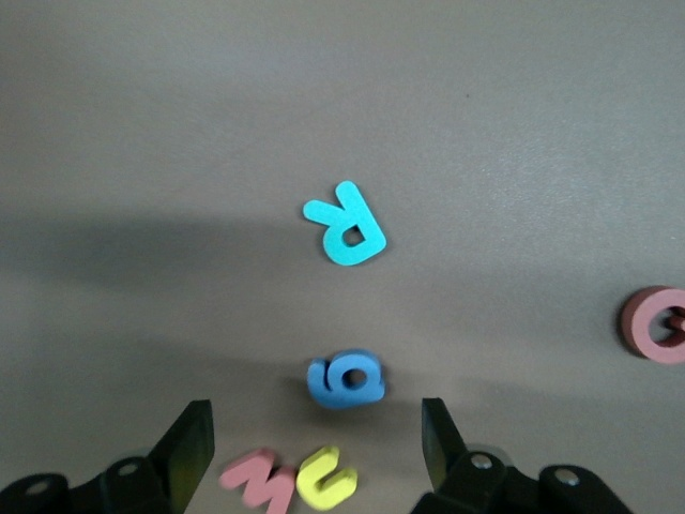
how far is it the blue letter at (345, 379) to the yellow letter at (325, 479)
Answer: 0.051 meters
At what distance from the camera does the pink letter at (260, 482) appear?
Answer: 0.193 meters
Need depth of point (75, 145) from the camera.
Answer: 0.190 meters
